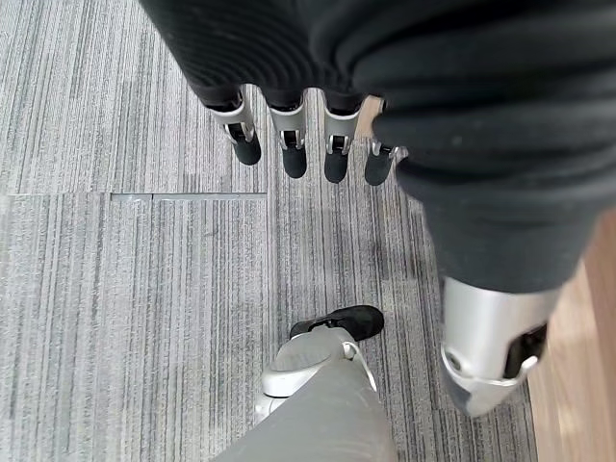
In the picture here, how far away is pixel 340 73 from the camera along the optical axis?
0.06m

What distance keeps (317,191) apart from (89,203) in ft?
1.33

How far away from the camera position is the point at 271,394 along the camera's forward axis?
10.32 inches

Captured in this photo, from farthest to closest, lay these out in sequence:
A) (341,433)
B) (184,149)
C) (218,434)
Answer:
(184,149) → (218,434) → (341,433)

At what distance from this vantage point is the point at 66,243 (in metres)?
0.52

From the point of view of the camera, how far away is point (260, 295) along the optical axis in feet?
1.74

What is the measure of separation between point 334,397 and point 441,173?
5.68 inches

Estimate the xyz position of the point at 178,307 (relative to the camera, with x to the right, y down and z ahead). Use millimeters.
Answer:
(-233, 102, 518)

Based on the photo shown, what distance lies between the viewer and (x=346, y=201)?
57.5 cm

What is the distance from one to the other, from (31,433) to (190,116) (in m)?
0.59

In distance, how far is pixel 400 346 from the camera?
535 mm

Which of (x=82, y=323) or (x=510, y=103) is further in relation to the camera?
(x=82, y=323)

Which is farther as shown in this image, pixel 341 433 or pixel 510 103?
pixel 341 433

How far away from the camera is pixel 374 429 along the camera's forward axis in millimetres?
139

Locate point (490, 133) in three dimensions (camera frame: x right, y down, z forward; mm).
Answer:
(25, -16, 43)

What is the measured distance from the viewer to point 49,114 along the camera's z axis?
55.7 centimetres

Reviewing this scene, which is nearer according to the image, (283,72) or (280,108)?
(283,72)

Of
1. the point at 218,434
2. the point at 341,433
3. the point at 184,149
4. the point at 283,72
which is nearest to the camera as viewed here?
the point at 283,72

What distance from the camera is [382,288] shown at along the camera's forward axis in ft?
1.81

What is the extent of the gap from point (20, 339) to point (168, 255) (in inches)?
10.37

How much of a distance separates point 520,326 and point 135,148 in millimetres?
654

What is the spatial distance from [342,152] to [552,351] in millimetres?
551

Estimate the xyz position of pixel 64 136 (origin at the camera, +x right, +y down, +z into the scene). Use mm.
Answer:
(-458, -205, 552)
